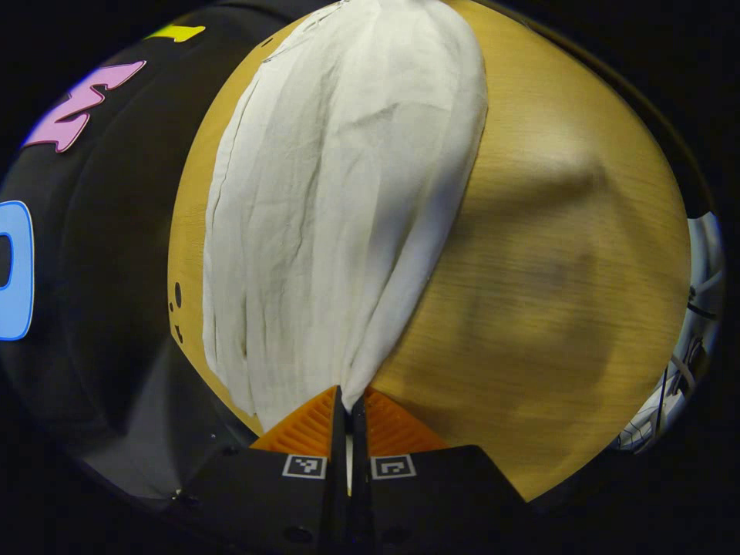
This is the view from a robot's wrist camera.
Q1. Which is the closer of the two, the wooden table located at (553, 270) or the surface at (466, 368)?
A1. the wooden table located at (553, 270)

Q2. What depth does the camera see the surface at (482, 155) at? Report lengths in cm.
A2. ~9.2 centimeters

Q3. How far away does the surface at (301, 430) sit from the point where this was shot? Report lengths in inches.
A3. ~3.4 inches

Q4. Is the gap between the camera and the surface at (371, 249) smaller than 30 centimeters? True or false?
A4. true

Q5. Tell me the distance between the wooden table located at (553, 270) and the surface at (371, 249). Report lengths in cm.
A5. ~8.6 centimeters

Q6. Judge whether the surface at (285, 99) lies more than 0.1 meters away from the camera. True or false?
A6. true

